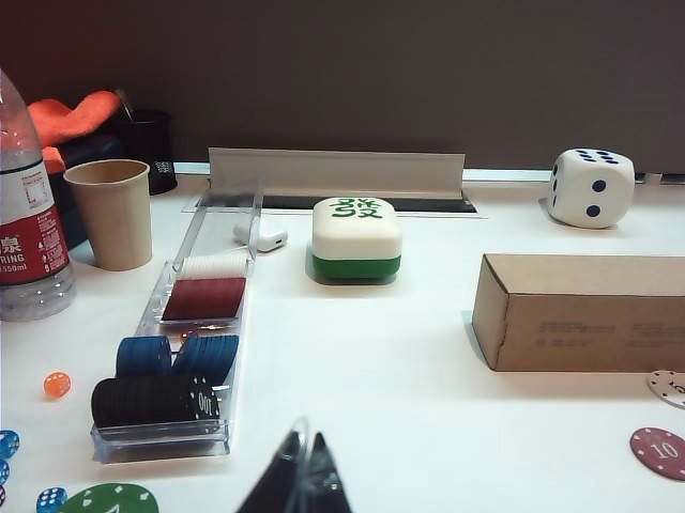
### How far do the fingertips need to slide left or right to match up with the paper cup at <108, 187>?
From here, 211 millimetres to the left.

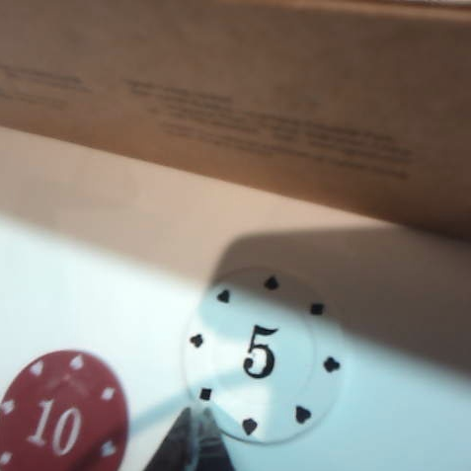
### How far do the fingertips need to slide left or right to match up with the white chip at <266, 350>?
From here, 15 millimetres to the right.

